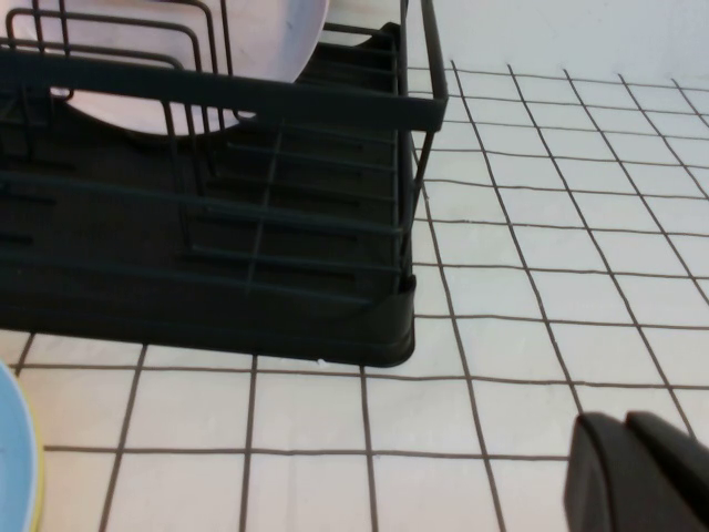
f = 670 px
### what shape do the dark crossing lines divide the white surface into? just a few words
squares

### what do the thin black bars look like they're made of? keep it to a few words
coated metal wire

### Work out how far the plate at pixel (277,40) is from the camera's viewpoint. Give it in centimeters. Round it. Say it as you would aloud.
Thirty-nine centimetres.

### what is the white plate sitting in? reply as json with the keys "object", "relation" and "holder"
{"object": "white plate", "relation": "in", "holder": "black dish rack"}

